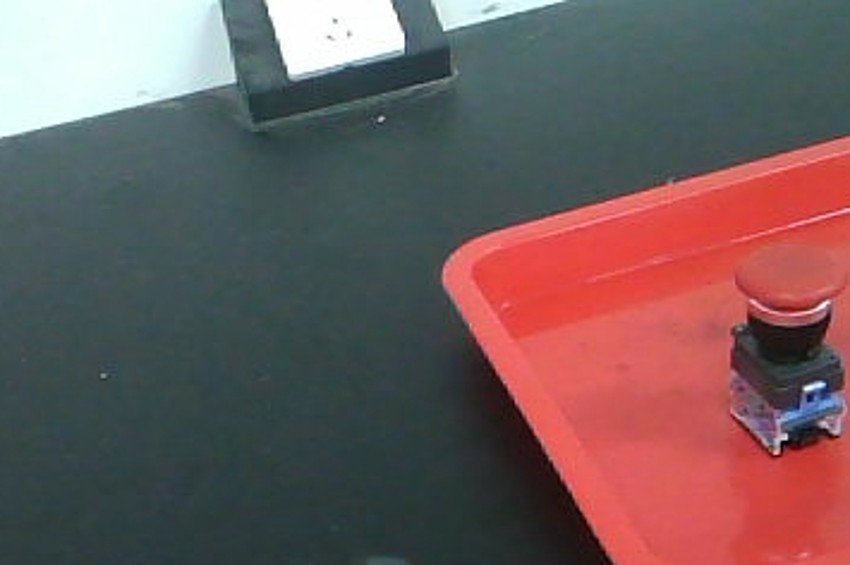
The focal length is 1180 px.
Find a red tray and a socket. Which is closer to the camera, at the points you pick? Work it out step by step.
Red tray: pixel (602, 310), depth ≈ 56.6 cm
Socket: pixel (326, 39), depth ≈ 82.2 cm
Comparison: 56.6 < 82.2
Closer to the camera: red tray
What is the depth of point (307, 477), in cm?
50.5
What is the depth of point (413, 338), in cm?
57.7
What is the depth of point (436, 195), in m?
0.696
